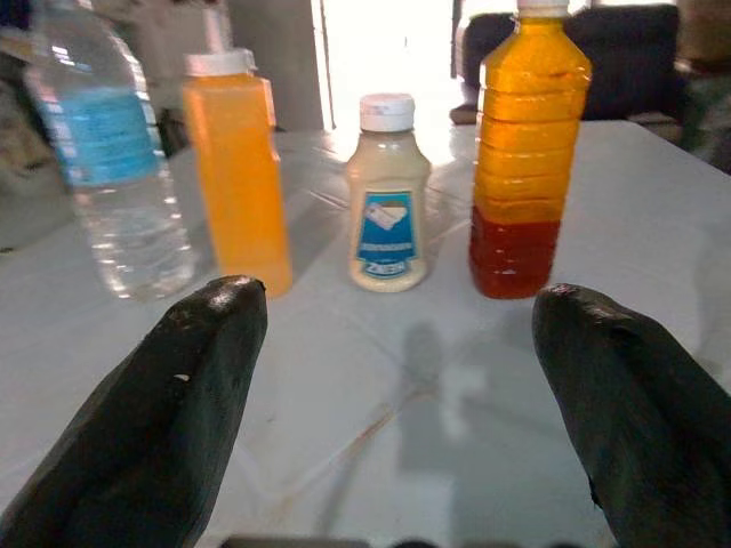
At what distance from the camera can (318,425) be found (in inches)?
9.87

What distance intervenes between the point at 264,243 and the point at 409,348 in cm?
12.7

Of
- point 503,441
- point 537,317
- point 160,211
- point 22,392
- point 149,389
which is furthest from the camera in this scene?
point 160,211

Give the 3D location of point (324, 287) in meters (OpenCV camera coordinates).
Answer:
(-0.036, 0.012, 0.369)

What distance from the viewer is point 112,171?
308 millimetres

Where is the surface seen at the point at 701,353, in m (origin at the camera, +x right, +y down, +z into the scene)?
(0.203, 0.050, 0.281)

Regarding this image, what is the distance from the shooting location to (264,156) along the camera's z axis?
30.5 centimetres

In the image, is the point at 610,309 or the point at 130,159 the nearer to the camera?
the point at 610,309

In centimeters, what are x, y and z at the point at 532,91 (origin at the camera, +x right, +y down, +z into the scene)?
(9.5, -10.5, 26.9)

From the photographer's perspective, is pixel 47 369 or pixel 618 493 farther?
pixel 47 369

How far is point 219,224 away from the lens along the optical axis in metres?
0.318

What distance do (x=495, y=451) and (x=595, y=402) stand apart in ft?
0.558

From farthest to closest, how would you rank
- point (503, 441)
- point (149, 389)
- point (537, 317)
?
point (503, 441) > point (537, 317) > point (149, 389)

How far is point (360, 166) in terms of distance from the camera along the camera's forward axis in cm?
30.5

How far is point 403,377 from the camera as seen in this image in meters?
0.279

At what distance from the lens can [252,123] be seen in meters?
0.291

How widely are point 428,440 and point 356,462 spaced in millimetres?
39

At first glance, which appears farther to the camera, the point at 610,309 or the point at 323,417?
the point at 323,417

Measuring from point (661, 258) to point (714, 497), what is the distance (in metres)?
0.382

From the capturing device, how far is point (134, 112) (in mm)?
308

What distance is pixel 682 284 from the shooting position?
344 mm

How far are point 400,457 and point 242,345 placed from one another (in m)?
0.169

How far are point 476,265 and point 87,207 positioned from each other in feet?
0.912
